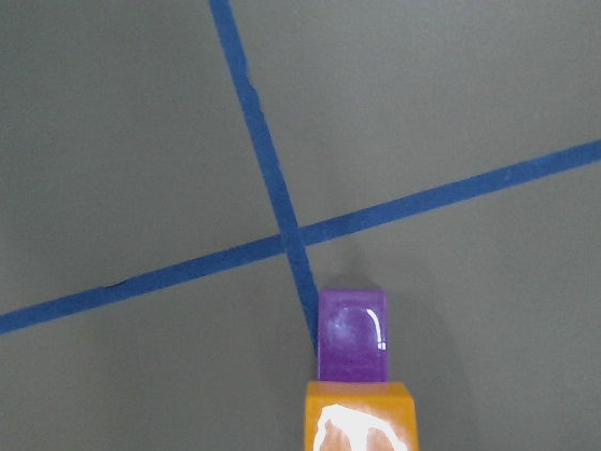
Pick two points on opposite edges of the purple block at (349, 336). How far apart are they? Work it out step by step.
Actual span ≈ 3.1 cm
Endpoints: (318, 336), (387, 336)
Span in pixels = 387 - 318 = 69 px
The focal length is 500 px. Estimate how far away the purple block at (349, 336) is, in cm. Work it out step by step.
Distance from the camera = focal length · actual span / span in pixels = 500 · 3.1 / 69 = 22.5 cm
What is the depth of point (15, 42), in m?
0.26
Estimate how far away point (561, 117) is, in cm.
24.0
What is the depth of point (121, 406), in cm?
26.1
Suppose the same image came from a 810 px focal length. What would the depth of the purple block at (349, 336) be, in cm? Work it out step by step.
Distance from the camera = focal length · actual span / span in pixels = 810 · 3.1 / 69 = 36.4 cm
